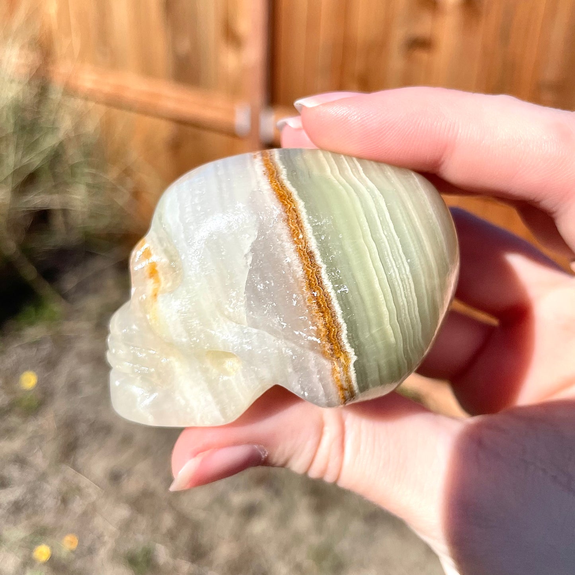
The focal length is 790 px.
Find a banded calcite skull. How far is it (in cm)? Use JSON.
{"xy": [280, 287], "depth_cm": 15.3}
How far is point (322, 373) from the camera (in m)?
0.155
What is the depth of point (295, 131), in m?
0.202
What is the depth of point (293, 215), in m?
0.153
